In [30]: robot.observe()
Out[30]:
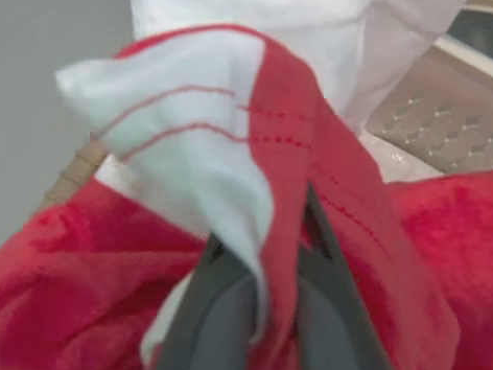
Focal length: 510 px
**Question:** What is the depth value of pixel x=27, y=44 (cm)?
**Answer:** 28.5 cm.

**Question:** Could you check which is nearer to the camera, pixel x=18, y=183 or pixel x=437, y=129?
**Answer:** Pixel x=437, y=129.

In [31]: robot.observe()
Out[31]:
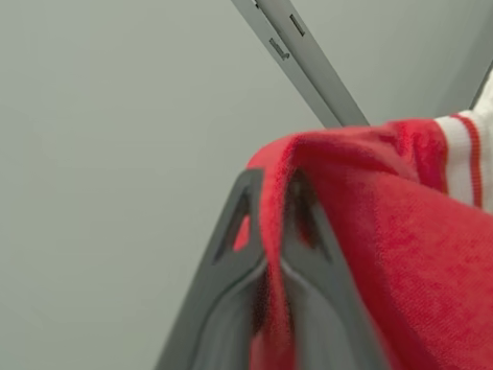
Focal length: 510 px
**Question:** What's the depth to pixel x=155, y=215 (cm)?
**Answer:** 56.7 cm.

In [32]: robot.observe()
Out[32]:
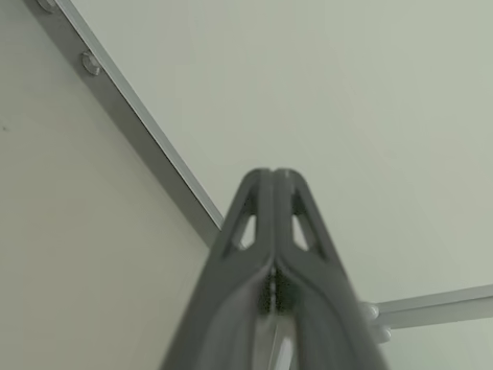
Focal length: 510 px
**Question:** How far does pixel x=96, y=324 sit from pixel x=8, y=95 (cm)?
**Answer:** 27.4 cm.

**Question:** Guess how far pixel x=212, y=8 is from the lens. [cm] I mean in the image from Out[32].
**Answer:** 60.4 cm.

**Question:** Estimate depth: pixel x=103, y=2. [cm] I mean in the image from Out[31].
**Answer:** 53.2 cm.

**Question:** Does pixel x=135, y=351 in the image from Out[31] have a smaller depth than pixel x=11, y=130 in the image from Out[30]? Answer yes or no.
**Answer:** No.

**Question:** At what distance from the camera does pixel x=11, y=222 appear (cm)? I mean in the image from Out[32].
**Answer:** 52.7 cm.

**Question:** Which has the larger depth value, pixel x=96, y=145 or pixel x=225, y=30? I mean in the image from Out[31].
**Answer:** Pixel x=225, y=30.

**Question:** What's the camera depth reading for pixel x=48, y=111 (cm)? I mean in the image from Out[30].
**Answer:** 27.6 cm.

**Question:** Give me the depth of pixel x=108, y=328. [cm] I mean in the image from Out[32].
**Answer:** 61.8 cm.

